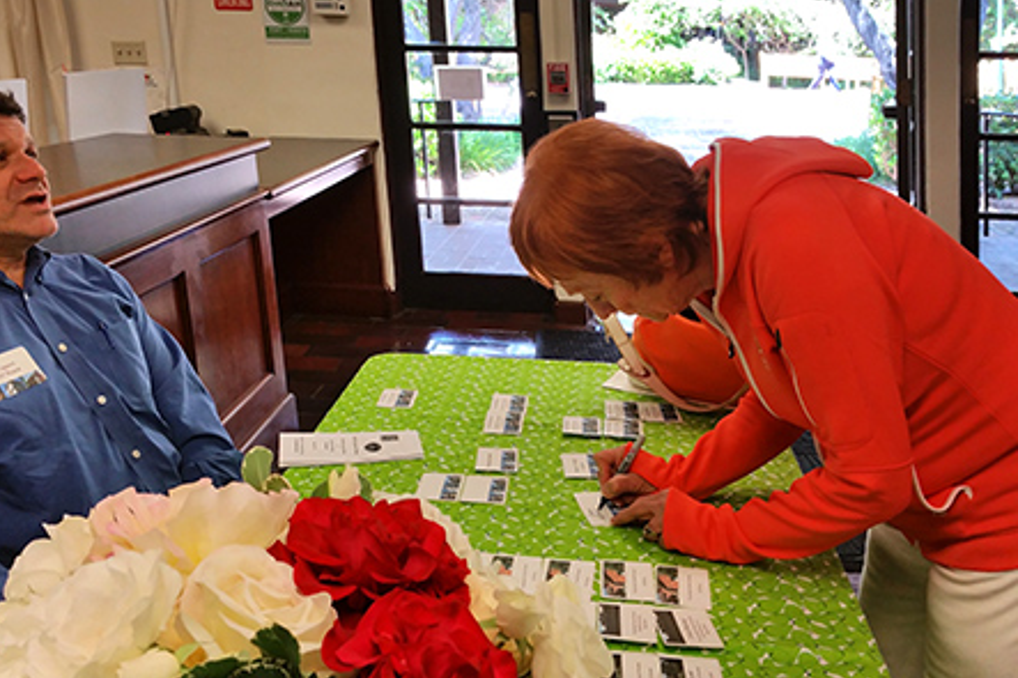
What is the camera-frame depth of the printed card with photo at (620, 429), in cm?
192.7
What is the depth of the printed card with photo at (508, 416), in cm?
201.6
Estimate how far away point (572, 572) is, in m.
1.486
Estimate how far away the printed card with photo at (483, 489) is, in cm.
172.8
